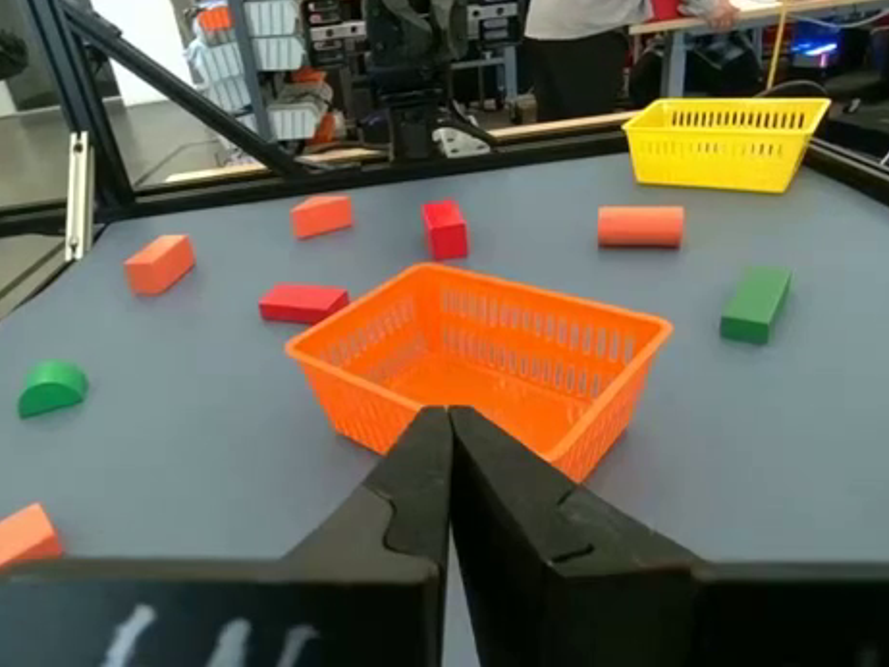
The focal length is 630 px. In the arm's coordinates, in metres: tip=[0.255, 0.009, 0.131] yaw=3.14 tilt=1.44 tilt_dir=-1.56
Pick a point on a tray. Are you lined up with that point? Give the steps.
Tray: pixel (483, 367)
Spot straight below the gripper: below the image
Error right in the image ~ 0.028 m
Error up in the image ~ 0.213 m
Image right, in the arm's axes = (cos(yaw), sin(yaw)) = (cos(3.14), sin(3.14)) = (-1.000, 0.002)
Image up, in the arm's axes = (-sin(yaw), cos(yaw)) = (-0.002, -1.000)
Move = error right * image right + error up * image up = 0.028 * (-1.000, 0.002) + 0.213 * (-0.002, -1.000) = (-0.028, -0.213) m
Goal = tip + move = (0.255, 0.009) + (-0.028, -0.213) = (0.227, -0.204) m
Length of the move = sqrt((-0.028)**2 + (-0.213)**2) = 0.215 m
Lined up (within 0.02 m)? 0.215 >= 0.02, so no
